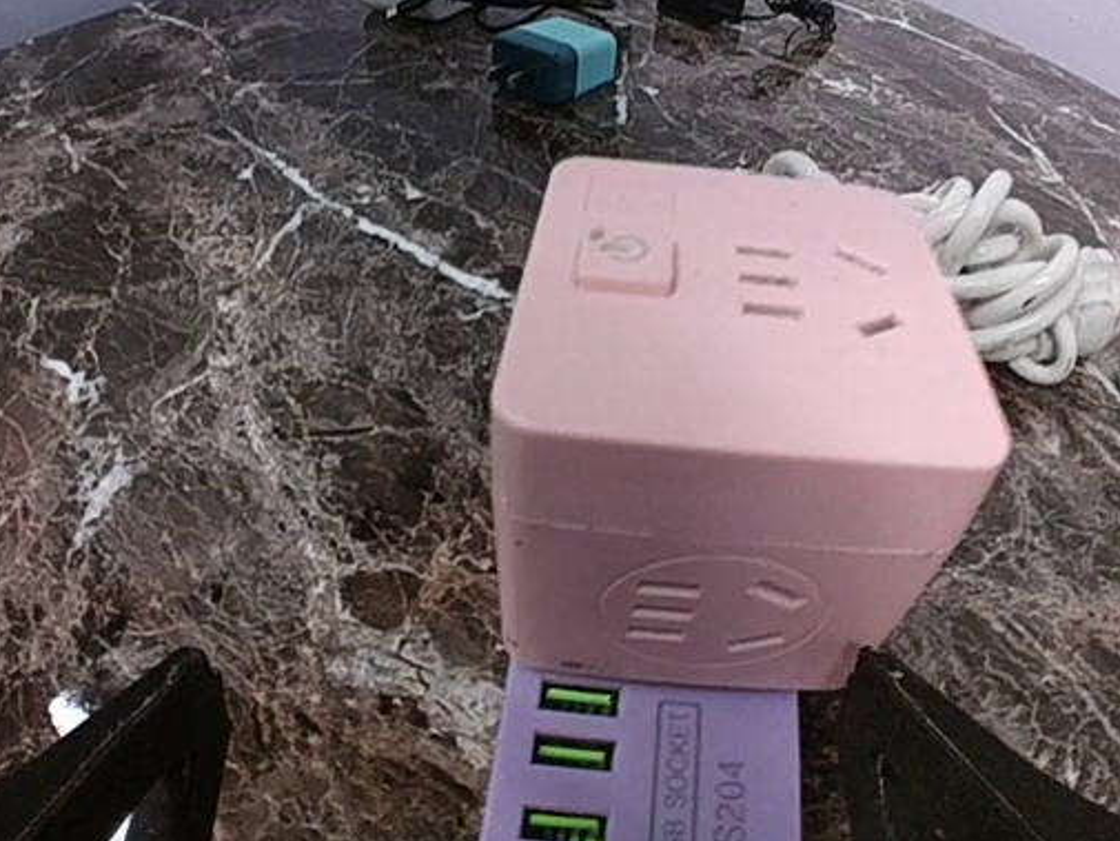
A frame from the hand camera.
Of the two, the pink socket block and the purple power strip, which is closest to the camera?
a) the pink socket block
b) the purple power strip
a
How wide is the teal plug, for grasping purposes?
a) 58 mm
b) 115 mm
a
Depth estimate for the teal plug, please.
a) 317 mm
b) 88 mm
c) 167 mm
a
